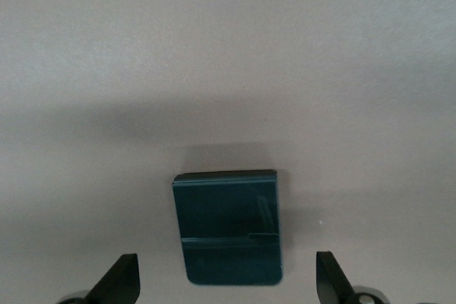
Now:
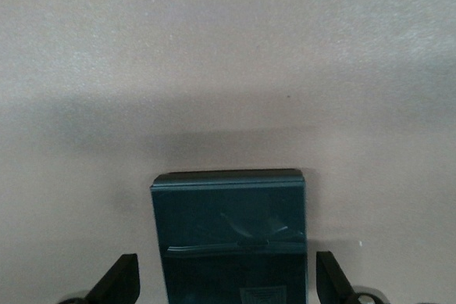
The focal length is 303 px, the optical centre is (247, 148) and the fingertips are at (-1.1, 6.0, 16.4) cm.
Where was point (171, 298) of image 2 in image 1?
[187, 261]
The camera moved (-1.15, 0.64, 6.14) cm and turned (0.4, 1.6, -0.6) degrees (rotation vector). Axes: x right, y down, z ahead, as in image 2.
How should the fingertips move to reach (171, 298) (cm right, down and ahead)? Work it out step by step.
Same point in image 1: (187, 261)
Lens distortion: small
Without the rotation = (187, 261) rotated by (-0.4, -1.6, 0.6) degrees = (177, 263)
Disparity in y = 263 - 298 = -35 px
Pixels from centre = 263 - 148 = 115 px
Depth = (focal length × move down - pixels from centre × move ahead) / disparity = (303 × 0.64 - 115 × 6.14) / (-35) = (193.92 - 706.1) / (-35) = -512.18 / (-35) = 14.6 cm
Right of the camera = (x - centre x) × depth / focal length = (171 - 247) × 14.6 / 303 = -3.7 cm
Down from the camera = (y - centre y) × depth / focal length = (298 - 148) × 14.6 / 303 = 7.2 cm
From the fingertips = (right, down, depth) - fingertips = (-3.7, 7.2, 14.6) - (-1.1, 6.0, 16.4) = (-2.6, 1.2, -1.8) cm
Between the fingers? maybe
